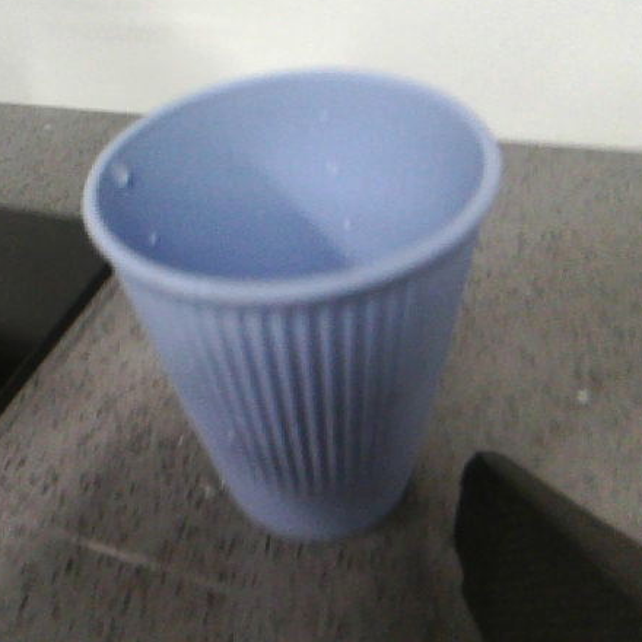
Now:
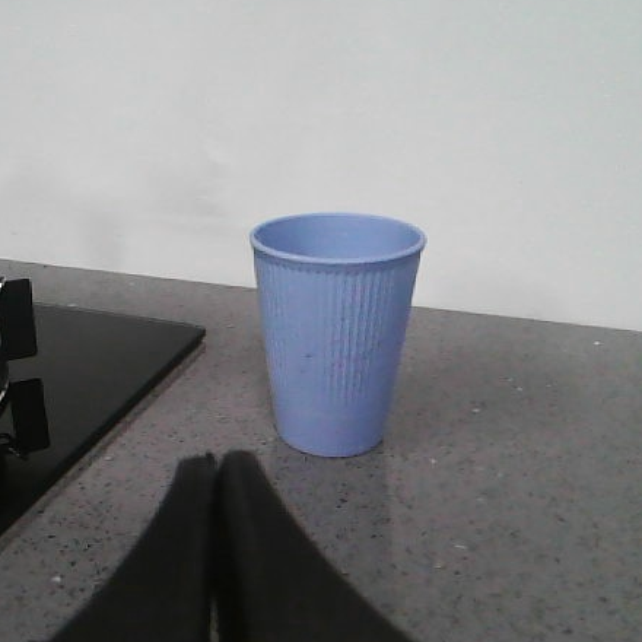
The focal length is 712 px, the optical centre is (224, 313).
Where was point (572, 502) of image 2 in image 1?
out of view
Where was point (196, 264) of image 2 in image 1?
[139, 88]
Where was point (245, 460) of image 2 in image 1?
on the gripper
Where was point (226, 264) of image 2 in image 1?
[183, 86]
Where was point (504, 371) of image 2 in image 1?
[633, 288]
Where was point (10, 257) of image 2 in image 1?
out of view
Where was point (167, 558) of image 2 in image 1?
on the gripper
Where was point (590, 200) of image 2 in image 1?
out of view
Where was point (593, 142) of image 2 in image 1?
out of view
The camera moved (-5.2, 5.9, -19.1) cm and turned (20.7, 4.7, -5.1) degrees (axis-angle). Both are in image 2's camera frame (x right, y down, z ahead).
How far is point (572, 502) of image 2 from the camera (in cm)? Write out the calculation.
Match in image 1: out of view, so can't triangulate
Depth by eye ≈ 31.8 cm
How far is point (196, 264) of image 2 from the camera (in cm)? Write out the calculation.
Match in image 1: (139, 88)
Lens distortion: small
Corrected for the turn = (139, 88) rotated by (-20.7, -4.7, 5.1) degrees = (92, 342)
Disparity in x = 92 − 196 = -104 px
Pixels from centre = 92 − 224 = -132 px
Depth = (focal length × move right − pixels from centre × move ahead) / disparity = (712 × (-5.2) − (-132) × (-19.1)) / (-104) = (-3702.4 − 2521.2) / (-104) = -6223.6 / (-104) = 59.8 cm
